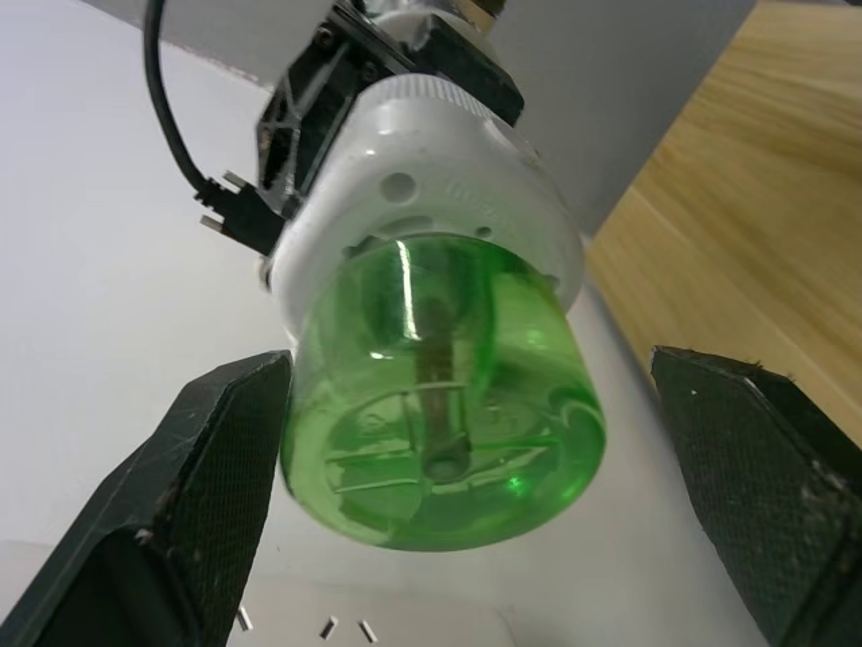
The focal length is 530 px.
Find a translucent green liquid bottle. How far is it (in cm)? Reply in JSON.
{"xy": [414, 387], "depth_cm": 7.9}
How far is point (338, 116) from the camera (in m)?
0.130
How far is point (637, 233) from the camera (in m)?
0.497
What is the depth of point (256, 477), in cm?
7.9
